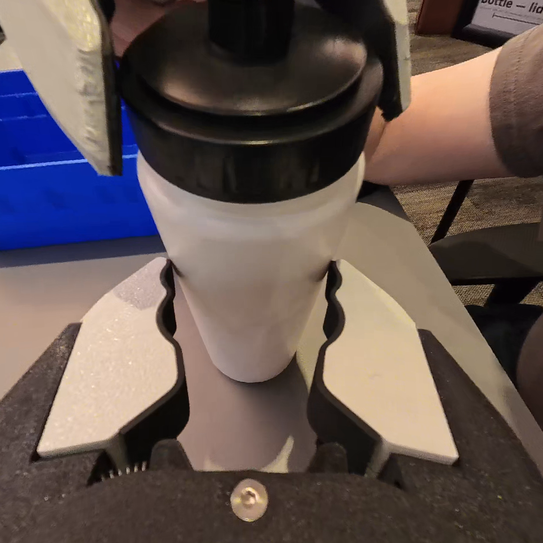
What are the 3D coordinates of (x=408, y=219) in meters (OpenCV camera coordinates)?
(0.145, -0.056, 0.351)

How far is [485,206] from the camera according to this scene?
140.6cm

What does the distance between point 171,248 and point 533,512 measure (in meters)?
0.109

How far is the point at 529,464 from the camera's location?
0.061 meters

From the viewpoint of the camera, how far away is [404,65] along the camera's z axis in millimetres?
89

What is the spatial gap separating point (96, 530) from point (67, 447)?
0.76 inches

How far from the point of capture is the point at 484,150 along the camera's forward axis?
0.897 ft

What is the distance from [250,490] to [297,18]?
4.24 inches

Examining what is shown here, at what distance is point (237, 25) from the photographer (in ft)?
0.225

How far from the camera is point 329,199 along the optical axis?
90 mm

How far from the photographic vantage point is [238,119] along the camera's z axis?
0.067m

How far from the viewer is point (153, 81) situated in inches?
2.68

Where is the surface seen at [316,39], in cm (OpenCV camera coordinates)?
(1.0, -5.7, 8.0)

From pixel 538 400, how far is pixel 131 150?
0.552 metres

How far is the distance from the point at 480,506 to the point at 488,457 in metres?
0.010

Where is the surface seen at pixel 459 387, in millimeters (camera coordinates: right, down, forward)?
(43, 27, 75)

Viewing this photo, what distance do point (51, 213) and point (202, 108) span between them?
11.63 inches

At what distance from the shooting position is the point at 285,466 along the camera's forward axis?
205 millimetres
